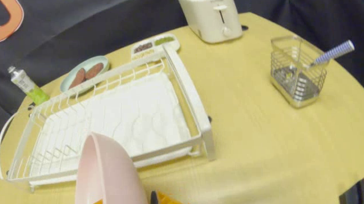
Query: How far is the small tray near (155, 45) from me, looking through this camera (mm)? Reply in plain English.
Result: Maybe 631 mm.
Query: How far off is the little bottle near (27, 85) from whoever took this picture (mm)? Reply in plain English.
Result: Close to 468 mm.
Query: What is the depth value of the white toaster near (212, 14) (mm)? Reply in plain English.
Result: The white toaster near (212, 14) sits about 435 mm away.
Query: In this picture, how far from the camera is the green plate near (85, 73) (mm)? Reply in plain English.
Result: I'd estimate 614 mm.
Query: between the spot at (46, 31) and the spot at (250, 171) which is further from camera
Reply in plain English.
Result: The spot at (46, 31) is farther.
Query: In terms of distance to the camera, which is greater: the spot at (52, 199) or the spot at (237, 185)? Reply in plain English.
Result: The more distant is the spot at (52, 199).
